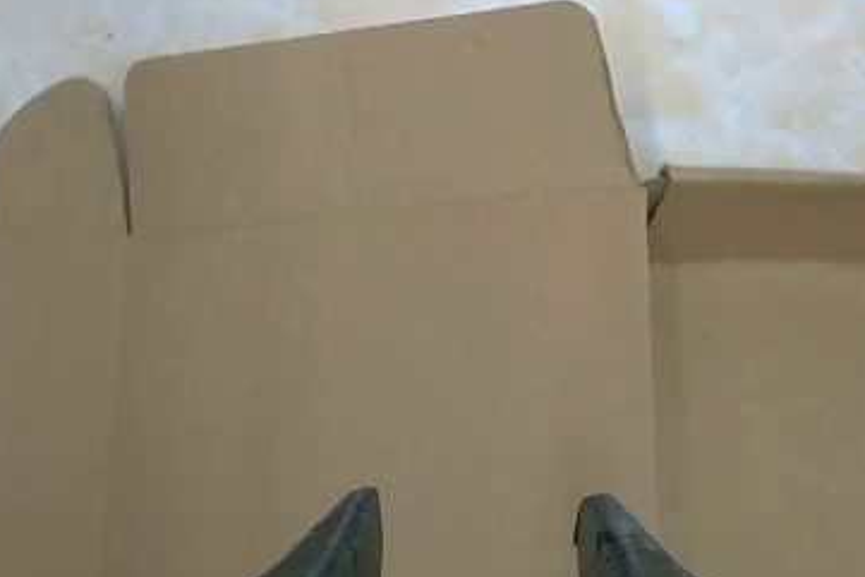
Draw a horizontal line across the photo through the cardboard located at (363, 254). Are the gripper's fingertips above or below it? The gripper's fingertips appear below the cardboard located at (363, 254) in the photo.
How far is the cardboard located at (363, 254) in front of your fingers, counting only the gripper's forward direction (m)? The cardboard located at (363, 254) is 0.142 m ahead.
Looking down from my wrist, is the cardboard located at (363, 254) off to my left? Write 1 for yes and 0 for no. 1
